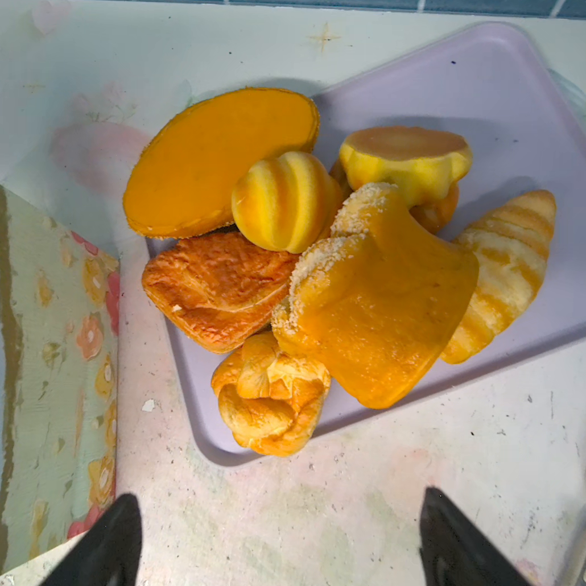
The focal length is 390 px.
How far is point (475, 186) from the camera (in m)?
0.330
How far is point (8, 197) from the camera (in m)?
0.231
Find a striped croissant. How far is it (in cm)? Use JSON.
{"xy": [504, 272], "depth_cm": 26.7}
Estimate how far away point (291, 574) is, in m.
0.290
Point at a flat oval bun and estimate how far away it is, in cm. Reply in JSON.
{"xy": [219, 158], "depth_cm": 30.9}
